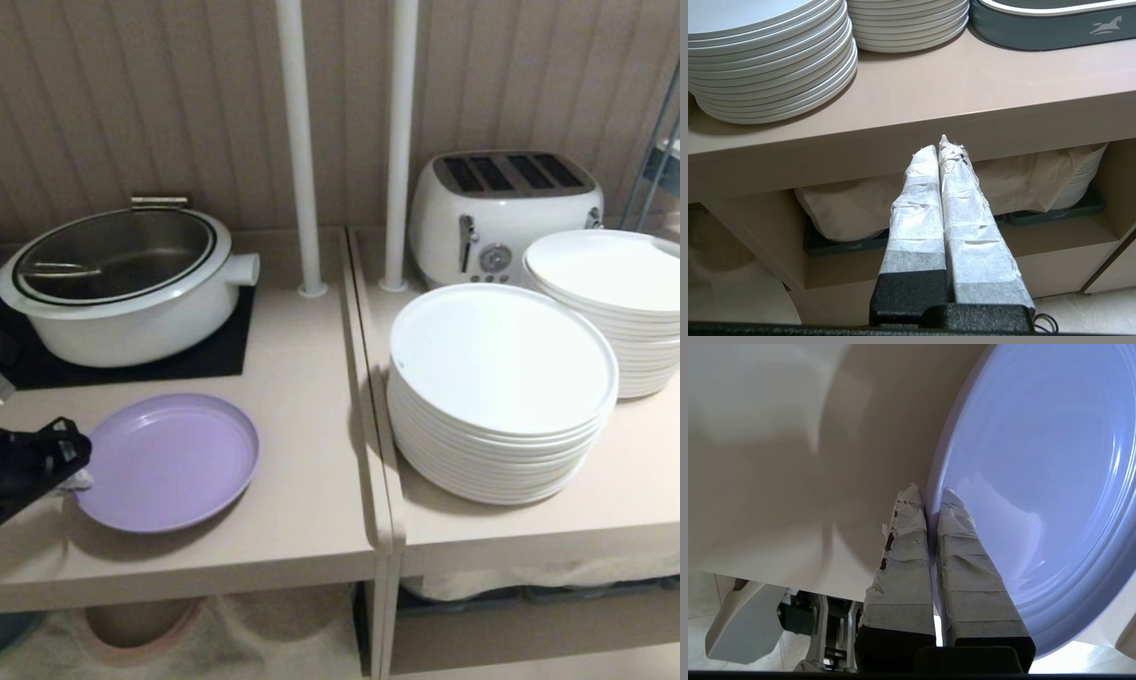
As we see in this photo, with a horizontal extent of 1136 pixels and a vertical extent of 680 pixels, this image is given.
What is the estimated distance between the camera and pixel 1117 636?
11.89 inches

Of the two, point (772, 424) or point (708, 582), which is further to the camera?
point (708, 582)

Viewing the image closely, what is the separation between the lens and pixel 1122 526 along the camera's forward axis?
214 millimetres

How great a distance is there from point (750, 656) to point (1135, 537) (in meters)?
1.016

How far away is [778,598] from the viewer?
858 millimetres

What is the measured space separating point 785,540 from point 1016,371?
13.6 cm

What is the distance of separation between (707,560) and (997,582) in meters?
0.123

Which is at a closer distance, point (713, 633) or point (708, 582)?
point (713, 633)

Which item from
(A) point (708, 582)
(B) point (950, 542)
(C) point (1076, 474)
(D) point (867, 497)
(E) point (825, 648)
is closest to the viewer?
(B) point (950, 542)

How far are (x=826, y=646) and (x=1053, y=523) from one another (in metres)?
0.802

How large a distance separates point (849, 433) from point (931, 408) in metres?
0.041

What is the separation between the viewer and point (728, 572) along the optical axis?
136 mm

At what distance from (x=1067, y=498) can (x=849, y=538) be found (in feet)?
0.469

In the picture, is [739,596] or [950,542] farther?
[739,596]

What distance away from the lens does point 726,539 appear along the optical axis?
13.0cm

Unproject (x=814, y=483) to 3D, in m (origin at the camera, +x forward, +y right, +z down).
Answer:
(0.136, -0.044, -0.013)

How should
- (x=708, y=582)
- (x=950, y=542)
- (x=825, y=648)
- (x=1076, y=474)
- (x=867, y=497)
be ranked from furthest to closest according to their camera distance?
1. (x=708, y=582)
2. (x=825, y=648)
3. (x=1076, y=474)
4. (x=867, y=497)
5. (x=950, y=542)

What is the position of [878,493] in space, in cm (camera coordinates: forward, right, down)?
(15.0, -1.7, -0.9)

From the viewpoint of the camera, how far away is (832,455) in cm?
13.5

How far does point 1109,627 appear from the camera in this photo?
289mm

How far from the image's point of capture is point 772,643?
35.26 inches

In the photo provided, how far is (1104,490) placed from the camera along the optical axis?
20.9 cm

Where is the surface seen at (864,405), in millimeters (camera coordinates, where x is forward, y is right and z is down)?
(133, -21, -47)
